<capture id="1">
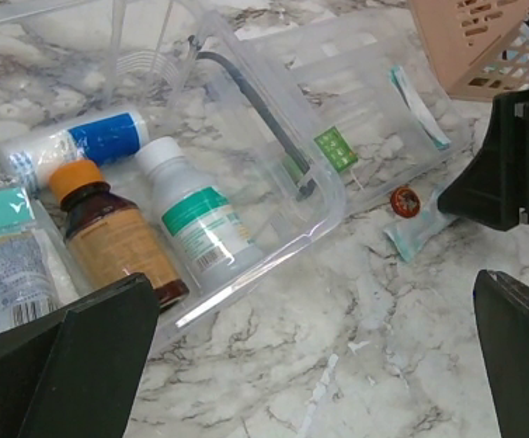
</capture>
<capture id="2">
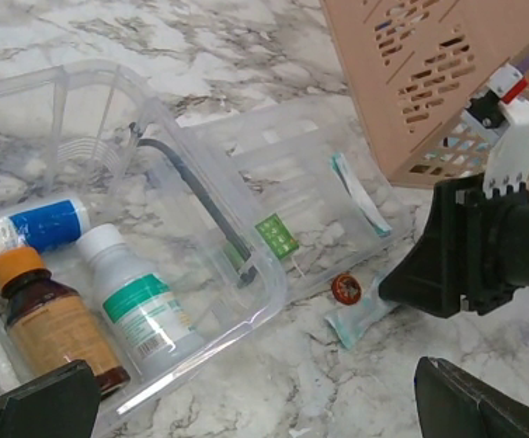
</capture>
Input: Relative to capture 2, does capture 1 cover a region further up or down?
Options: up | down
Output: down
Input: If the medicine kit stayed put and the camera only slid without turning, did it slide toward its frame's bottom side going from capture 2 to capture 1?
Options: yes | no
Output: yes
